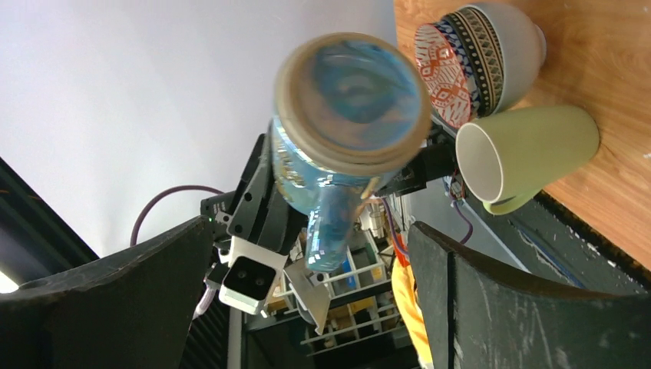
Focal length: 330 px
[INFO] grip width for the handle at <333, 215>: 2.2 centimeters
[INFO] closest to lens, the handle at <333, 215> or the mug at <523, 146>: the handle
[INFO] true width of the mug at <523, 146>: 7.6 centimeters
